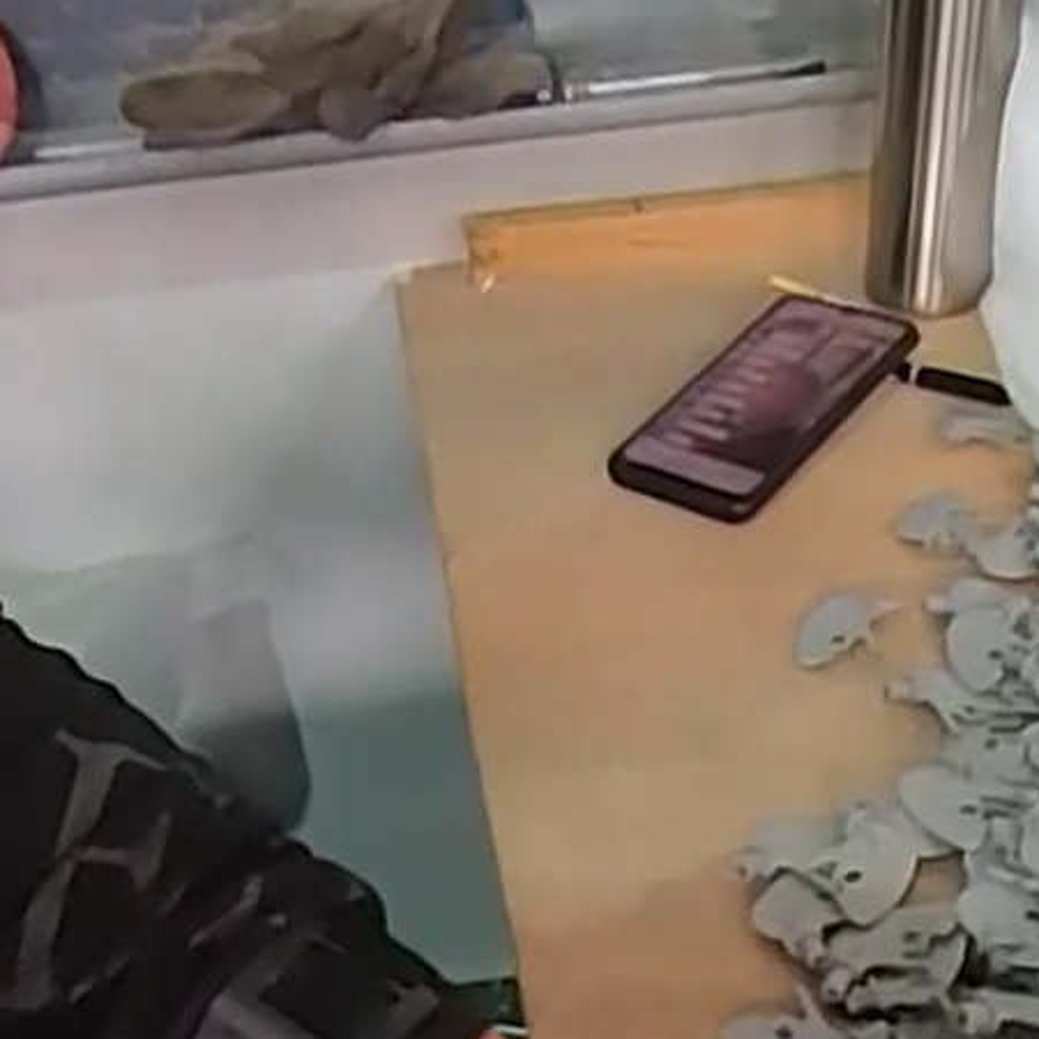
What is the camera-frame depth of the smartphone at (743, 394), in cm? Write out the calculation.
Edges: (666, 502), (863, 308)
Actual span parallel to the image plane ≈ 12.8 cm
Span in the image = √((863 - 666)² + (502 - 308)²) = 276 px
Focal length ≈ 1670 px
Distance from the camera = focal length × actual span / span in the image = 1670 × 12.8 / 276 = 77.4 cm
